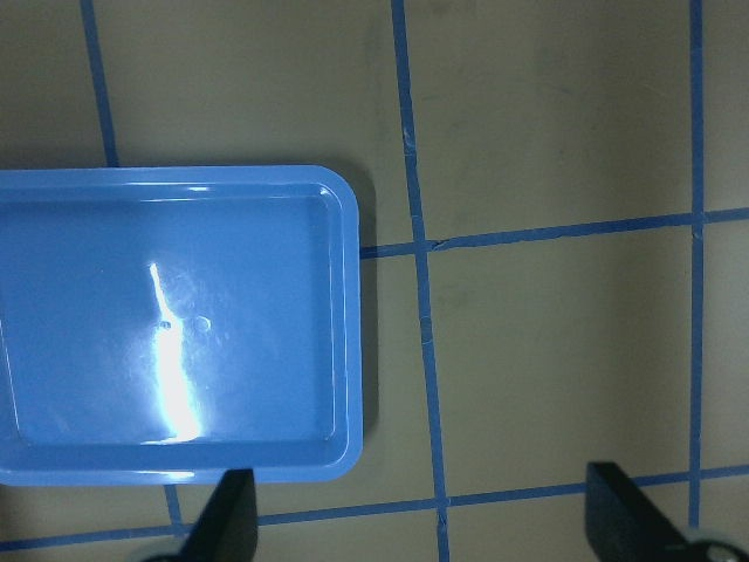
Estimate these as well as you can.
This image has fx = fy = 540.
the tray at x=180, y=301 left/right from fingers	18.1 centimeters left
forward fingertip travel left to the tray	30.9 centimeters
